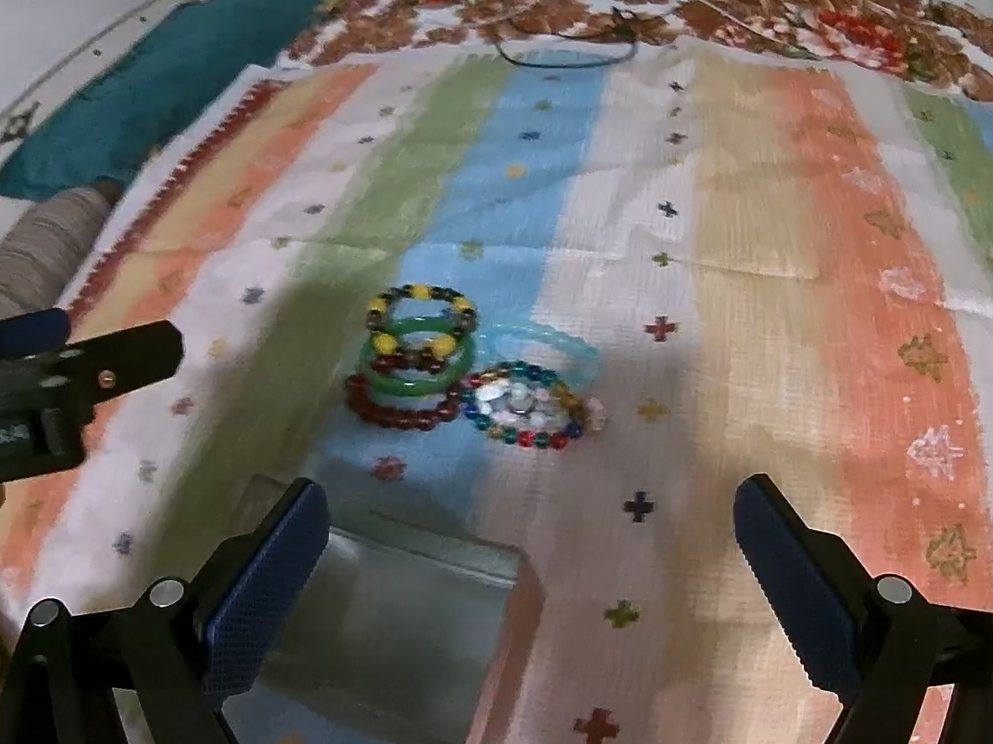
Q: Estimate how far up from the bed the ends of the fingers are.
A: 12.9 centimetres
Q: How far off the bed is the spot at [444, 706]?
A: 6.9 centimetres
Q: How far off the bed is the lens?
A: 25.4 centimetres
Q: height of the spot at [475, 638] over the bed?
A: 7.0 centimetres
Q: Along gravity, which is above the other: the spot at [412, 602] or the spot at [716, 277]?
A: the spot at [412, 602]
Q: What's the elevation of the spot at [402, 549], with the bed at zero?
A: 6.7 centimetres
